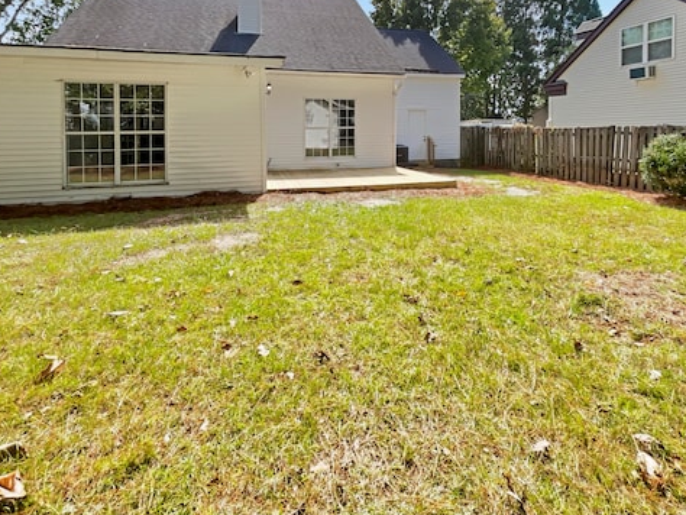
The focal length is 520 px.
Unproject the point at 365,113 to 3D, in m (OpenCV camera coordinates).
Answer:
(0.67, -4.20, 15.14)

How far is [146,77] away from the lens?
9986 millimetres

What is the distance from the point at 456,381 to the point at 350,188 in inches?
326

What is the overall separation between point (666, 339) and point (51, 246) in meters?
6.07

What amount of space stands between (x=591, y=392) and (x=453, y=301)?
1.34m

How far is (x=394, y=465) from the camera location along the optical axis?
7.14 feet

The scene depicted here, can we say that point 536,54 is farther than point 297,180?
Yes

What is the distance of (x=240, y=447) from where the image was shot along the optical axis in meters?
2.29

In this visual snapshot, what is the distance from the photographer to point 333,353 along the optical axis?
3106 mm

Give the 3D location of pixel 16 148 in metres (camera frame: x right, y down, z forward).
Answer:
(-5.82, -1.95, 9.64)

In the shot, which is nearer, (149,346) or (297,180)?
(149,346)

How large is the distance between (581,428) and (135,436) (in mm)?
2041

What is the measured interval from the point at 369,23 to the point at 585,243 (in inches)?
531

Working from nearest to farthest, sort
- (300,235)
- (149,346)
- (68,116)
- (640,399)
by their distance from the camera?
(640,399)
(149,346)
(300,235)
(68,116)

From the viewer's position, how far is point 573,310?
3.65 metres

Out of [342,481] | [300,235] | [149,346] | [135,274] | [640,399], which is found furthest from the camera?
[300,235]

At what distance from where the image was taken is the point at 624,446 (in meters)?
2.23

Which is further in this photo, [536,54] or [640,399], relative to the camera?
[536,54]

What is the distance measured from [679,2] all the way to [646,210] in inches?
461

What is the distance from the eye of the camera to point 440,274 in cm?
449

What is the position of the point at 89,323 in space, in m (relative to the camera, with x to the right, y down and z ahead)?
(-1.70, 0.44, 3.58)

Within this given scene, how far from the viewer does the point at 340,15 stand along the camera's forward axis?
16.8 m

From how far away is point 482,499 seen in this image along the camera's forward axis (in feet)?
6.46
